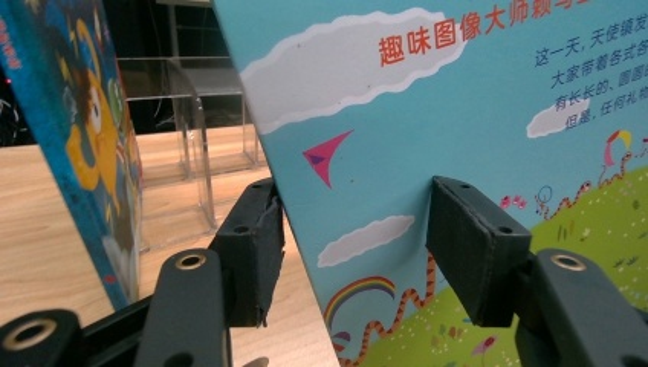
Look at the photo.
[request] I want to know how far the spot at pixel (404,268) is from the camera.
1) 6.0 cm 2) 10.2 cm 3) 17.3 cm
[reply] 2
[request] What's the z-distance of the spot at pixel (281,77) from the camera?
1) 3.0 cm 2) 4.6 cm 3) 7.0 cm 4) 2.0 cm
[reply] 3
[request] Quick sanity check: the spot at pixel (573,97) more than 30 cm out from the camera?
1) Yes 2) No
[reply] 2
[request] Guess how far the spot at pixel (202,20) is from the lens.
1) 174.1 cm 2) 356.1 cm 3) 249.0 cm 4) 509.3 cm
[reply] 1
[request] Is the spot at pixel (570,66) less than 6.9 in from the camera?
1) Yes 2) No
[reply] 1
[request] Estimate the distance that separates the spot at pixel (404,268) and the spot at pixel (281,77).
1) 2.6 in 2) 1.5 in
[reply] 1
